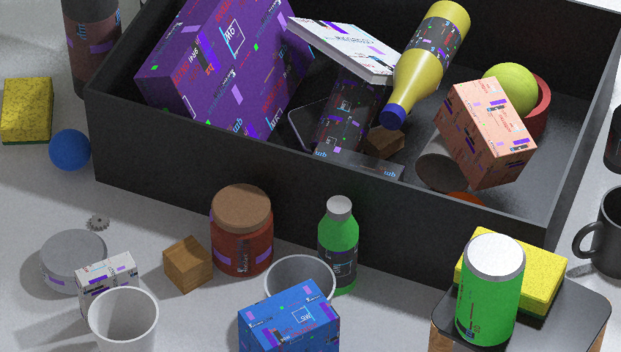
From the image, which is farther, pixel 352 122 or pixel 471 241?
pixel 352 122

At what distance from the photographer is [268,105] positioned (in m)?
2.02

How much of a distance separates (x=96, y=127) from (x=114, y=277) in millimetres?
233

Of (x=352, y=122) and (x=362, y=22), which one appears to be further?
(x=362, y=22)

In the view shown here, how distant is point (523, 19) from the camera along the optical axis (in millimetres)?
2041

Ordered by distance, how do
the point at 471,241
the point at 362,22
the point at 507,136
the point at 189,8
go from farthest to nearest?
the point at 362,22 > the point at 189,8 > the point at 507,136 > the point at 471,241

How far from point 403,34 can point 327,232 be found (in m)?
0.46

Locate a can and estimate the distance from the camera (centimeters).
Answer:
(69, 257), 185.9 centimeters

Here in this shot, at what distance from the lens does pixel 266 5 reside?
79.36 inches

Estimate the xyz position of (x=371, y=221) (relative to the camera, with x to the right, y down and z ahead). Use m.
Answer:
(0.075, 0.055, 1.832)

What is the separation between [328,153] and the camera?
1919 millimetres

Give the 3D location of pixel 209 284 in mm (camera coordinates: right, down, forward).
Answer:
(-126, 136, 1877)

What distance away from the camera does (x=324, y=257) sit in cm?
182.2

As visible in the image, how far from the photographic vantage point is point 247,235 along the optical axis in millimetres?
1823

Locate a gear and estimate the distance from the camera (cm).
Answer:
[99, 221], 194.4 cm

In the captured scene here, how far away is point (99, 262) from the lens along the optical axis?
1782 millimetres

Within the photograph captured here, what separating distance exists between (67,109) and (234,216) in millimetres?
387

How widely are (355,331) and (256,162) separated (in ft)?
0.79

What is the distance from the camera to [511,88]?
188.0 cm
